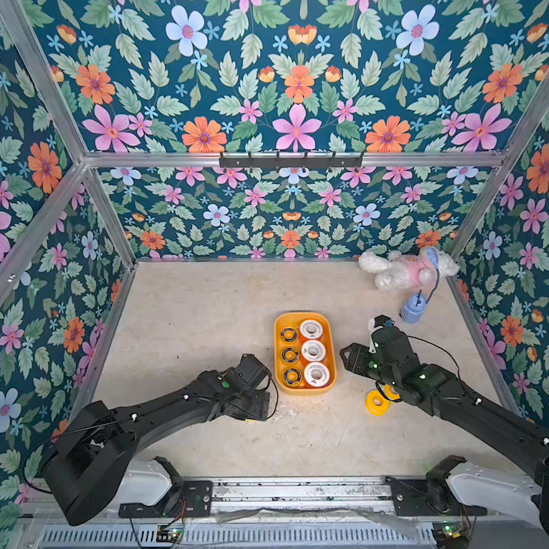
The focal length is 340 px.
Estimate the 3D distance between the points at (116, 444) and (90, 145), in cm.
84.1
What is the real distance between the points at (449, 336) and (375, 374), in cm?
44.7
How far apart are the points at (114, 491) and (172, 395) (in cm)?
14.8
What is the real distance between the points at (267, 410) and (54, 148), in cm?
85.1
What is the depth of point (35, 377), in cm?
81.0
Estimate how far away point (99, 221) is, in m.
1.084
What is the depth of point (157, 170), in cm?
98.9
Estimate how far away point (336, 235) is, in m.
1.187
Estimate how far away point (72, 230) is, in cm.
93.7
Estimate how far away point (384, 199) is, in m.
1.078
